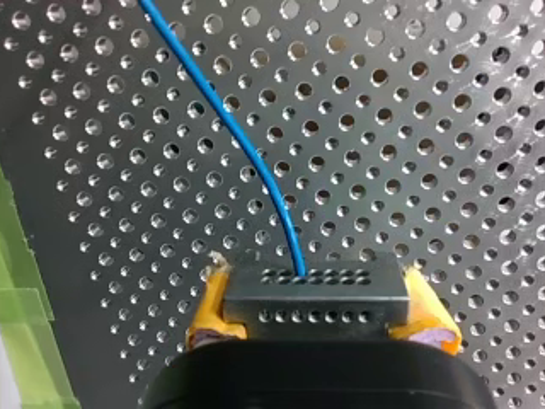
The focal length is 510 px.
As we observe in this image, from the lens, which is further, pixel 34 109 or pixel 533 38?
pixel 34 109

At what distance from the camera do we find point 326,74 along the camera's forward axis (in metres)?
0.266

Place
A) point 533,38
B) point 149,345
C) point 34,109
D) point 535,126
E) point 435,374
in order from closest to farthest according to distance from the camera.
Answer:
point 435,374 < point 533,38 < point 535,126 < point 34,109 < point 149,345

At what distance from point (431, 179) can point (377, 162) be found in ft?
0.113

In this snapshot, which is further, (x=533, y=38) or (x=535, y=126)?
(x=535, y=126)

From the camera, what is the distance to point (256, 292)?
0.401 feet

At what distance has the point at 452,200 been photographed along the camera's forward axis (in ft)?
0.922

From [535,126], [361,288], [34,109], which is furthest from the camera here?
[34,109]

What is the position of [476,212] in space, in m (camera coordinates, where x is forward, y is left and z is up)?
(0.282, -0.115, -0.004)

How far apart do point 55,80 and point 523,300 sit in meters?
0.293

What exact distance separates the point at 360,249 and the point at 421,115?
8.4cm

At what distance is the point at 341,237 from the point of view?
0.976ft

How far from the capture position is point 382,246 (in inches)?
11.67

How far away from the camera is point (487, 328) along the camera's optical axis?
306 millimetres

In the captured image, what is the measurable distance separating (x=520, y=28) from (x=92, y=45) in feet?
0.712

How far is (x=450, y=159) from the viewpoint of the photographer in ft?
0.905

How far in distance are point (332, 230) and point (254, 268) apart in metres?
0.171

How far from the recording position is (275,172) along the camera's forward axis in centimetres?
28.9

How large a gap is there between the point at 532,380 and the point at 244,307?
10.81 inches

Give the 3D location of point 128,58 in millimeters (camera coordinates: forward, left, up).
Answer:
(280, 75, 77)

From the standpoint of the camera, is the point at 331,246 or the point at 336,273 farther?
the point at 331,246

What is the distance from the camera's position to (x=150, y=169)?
0.298 m

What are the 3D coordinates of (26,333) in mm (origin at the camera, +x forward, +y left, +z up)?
(351, 163, -85)
